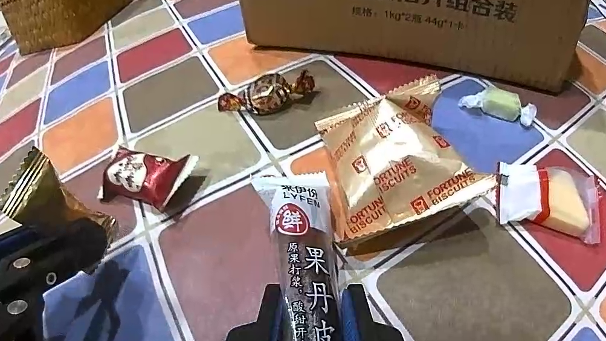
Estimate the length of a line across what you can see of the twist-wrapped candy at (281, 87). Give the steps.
Actual size ≈ 5.1 cm
Edges: (233, 111), (310, 74)
Size in the image = √((310 - 233)² + (111 - 74)²) = 85 px
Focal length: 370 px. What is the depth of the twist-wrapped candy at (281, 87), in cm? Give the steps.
Distance = focal length × actual size / size in the image = 370 × 5.1 / 85 = 22.2 cm
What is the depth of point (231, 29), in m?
0.29
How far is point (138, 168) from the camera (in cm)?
17.0
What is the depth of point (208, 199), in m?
0.18
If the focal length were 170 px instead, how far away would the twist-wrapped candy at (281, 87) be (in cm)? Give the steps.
Distance = focal length × actual size / size in the image = 170 × 5.1 / 85 = 10.2 cm
